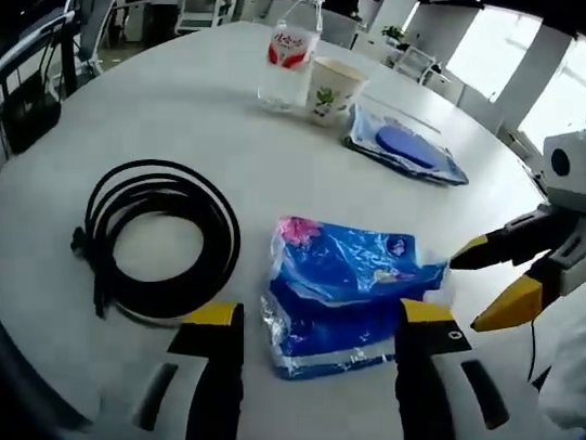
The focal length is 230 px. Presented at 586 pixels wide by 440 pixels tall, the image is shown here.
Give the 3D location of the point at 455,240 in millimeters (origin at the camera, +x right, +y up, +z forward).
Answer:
(194, -28, 225)

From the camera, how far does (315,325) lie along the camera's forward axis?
0.427 feet

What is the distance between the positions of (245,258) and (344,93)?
21.6cm

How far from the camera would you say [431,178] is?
0.912 ft

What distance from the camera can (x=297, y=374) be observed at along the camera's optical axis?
0.375ft

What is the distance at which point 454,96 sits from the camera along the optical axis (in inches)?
94.31

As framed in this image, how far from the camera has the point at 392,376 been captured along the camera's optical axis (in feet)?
0.41

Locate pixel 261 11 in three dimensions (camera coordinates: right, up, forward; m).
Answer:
(-0.462, 2.372, 1.802)

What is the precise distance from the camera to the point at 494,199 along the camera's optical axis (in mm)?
336

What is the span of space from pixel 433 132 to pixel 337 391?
1.721 ft

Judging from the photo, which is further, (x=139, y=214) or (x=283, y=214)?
(x=283, y=214)

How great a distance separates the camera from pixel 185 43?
1.291 ft

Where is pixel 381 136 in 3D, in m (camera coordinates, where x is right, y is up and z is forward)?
(0.124, 0.118, 0.290)

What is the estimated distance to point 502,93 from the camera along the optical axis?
1.67 m

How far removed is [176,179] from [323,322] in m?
0.15

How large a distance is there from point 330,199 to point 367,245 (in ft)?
0.19

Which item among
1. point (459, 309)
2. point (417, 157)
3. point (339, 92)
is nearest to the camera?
point (459, 309)

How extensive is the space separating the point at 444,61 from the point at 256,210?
488.5cm

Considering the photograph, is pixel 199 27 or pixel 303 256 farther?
pixel 199 27

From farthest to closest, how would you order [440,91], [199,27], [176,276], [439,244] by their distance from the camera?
[440,91] → [199,27] → [439,244] → [176,276]

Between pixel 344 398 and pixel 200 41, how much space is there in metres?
0.70

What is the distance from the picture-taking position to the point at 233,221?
16.0cm

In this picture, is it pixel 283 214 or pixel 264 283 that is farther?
pixel 283 214
